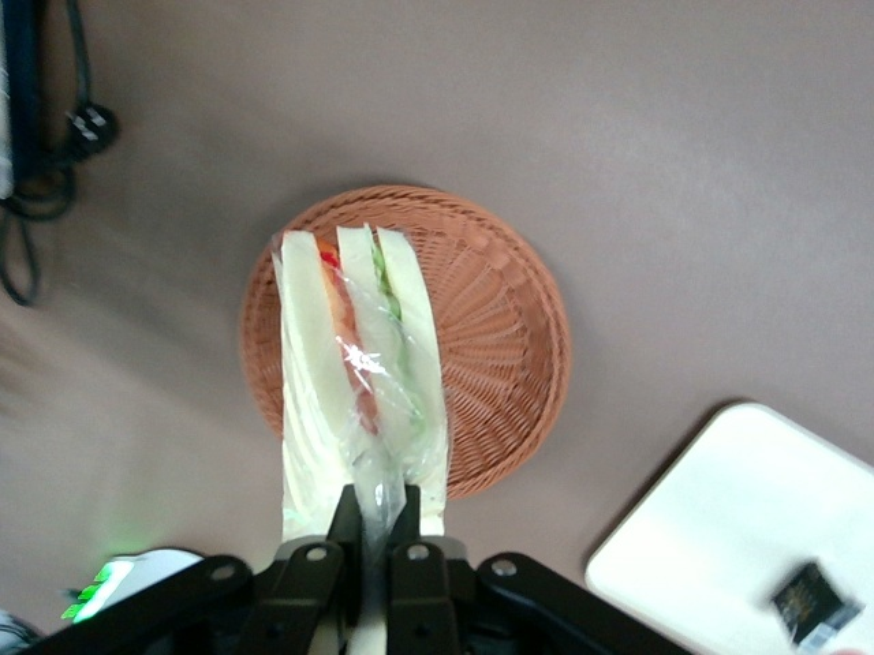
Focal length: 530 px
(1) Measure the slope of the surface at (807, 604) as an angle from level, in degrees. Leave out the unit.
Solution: 86
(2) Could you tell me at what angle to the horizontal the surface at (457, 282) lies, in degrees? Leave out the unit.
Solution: 1
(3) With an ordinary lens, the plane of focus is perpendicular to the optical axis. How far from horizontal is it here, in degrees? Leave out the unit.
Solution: 20
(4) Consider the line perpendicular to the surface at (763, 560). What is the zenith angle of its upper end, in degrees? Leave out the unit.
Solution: 0
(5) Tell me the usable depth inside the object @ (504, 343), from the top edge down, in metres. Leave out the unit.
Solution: 0.043
